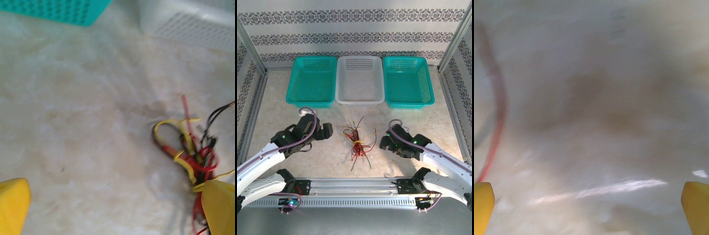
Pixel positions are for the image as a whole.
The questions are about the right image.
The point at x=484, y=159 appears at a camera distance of 0.172 metres.
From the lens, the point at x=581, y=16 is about 0.144 metres away.
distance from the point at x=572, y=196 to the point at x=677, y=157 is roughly 0.089 metres
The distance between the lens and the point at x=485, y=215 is 0.085 metres.
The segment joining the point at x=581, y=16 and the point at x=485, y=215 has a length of 0.140 metres.
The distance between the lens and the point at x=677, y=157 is 0.142 metres.
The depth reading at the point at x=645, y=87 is 0.141 metres.
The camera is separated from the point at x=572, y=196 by 0.160 metres.
